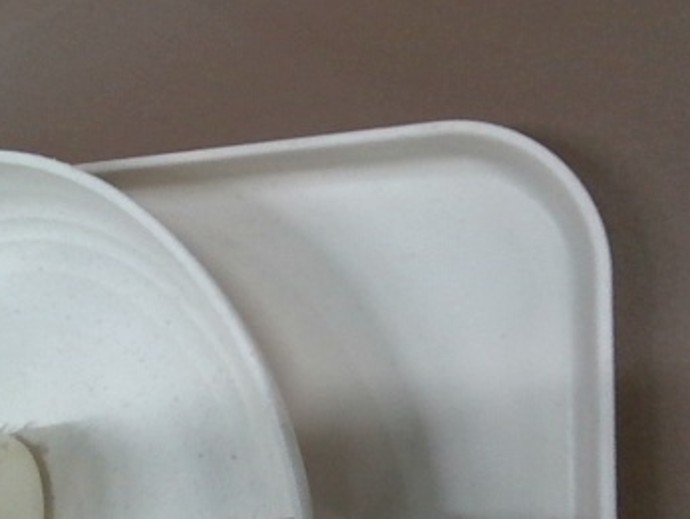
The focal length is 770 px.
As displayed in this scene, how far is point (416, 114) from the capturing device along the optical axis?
7.20 inches

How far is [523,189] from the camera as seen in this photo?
0.551ft

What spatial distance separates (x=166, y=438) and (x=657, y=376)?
0.112 meters

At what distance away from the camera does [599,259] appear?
156mm

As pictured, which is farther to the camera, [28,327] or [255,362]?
[28,327]

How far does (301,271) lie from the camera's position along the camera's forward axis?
7.28 inches

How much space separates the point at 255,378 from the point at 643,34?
0.111m

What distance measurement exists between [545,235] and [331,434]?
0.066 meters

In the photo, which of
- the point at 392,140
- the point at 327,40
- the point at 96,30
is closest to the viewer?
the point at 392,140

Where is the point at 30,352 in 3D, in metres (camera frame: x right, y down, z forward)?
(-0.082, 0.025, 0.202)

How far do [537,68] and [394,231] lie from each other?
0.160ft

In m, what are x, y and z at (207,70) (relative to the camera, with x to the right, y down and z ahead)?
(-0.037, -0.050, 0.208)

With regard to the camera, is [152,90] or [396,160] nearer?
[396,160]

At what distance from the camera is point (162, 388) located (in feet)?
0.613

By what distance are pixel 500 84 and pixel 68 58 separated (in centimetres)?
12.9

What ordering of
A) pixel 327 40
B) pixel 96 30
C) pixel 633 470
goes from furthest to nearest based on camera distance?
pixel 96 30
pixel 327 40
pixel 633 470

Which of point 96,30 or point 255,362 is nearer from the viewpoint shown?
point 255,362

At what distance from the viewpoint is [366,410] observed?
0.174 m

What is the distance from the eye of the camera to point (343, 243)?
0.182 m

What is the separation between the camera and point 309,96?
0.195m

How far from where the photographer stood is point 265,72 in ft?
0.660

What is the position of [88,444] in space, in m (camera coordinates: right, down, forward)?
(-0.065, 0.047, 0.194)

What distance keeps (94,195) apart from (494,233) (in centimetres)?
9.0
